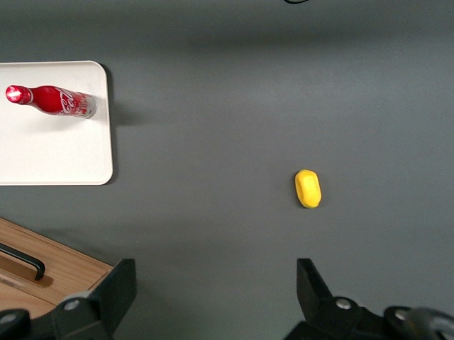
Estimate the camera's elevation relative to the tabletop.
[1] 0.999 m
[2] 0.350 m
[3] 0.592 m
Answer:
[3] 0.592 m
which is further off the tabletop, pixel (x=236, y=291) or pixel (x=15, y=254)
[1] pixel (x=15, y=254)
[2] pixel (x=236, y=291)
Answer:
[1] pixel (x=15, y=254)
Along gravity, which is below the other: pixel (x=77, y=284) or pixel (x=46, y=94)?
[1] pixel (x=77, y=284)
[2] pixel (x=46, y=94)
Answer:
[1] pixel (x=77, y=284)
